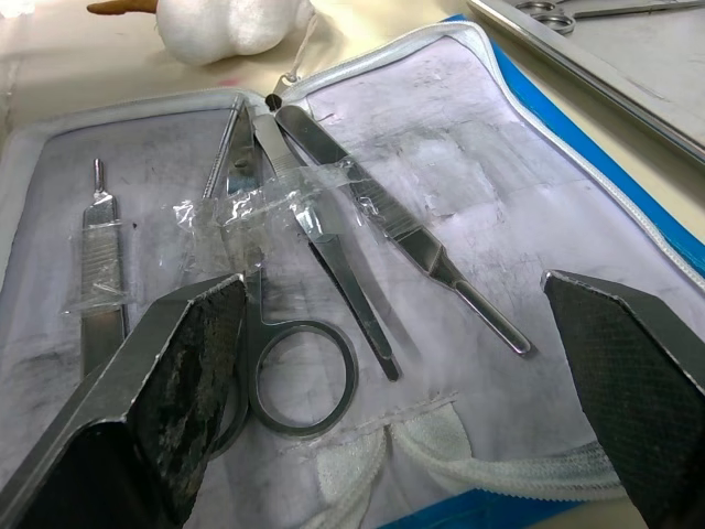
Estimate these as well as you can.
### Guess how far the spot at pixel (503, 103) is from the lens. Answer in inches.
6.0in.

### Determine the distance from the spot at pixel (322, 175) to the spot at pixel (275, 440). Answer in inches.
3.1in.

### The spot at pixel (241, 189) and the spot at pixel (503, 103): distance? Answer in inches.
3.7in.

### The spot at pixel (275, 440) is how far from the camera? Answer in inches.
3.4in.

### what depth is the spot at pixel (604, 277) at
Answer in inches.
4.0in.

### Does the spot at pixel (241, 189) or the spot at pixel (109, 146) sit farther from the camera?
The spot at pixel (109, 146).

